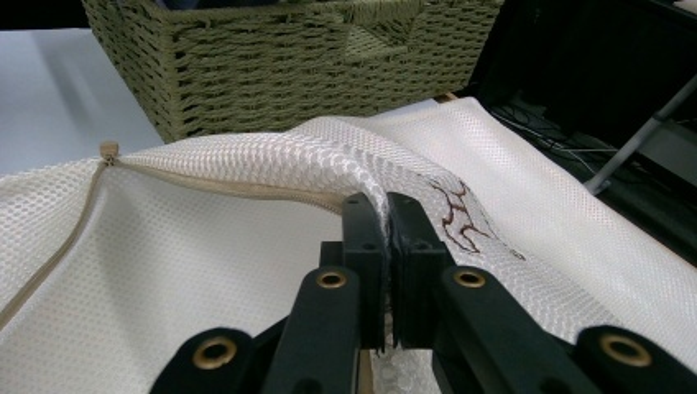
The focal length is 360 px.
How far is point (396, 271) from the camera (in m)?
0.082
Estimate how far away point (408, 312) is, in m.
0.078
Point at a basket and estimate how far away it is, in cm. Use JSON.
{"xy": [250, 69], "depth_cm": 25.7}
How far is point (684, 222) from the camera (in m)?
1.549
